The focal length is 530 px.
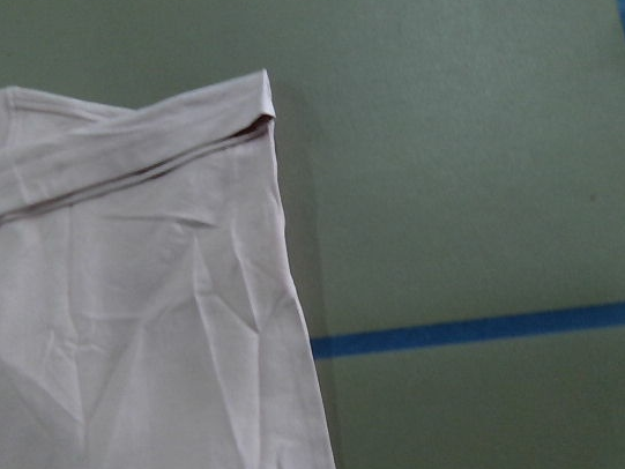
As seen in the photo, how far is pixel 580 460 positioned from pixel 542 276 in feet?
0.251

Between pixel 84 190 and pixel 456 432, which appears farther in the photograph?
pixel 84 190

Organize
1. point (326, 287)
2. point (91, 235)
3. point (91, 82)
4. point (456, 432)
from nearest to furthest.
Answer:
point (456, 432) < point (326, 287) < point (91, 235) < point (91, 82)

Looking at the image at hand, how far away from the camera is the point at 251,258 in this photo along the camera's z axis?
0.248m

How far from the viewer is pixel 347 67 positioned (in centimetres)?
27.1

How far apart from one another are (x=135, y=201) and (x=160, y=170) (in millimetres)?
20

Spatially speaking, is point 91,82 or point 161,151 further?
point 91,82

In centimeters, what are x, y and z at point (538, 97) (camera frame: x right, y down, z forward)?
(10.6, -6.4, 25.0)

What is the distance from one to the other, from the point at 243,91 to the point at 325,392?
0.151 metres

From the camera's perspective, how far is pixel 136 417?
24.6 centimetres

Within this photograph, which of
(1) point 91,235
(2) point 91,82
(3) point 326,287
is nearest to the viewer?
(3) point 326,287

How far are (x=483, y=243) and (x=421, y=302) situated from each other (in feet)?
0.127

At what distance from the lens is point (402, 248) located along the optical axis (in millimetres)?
246

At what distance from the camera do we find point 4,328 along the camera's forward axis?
26.9 cm

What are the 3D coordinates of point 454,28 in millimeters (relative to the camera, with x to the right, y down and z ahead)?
(70, -102, 266)

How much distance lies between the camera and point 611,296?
226 millimetres

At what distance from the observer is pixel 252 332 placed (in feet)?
0.801

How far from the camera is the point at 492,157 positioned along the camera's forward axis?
248 millimetres

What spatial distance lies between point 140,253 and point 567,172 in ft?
0.669

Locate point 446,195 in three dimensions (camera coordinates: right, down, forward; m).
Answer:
(0.062, -0.018, 0.248)

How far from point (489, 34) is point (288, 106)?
0.104 meters

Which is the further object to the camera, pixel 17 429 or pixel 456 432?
pixel 17 429

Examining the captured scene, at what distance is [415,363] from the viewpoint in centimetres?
23.4
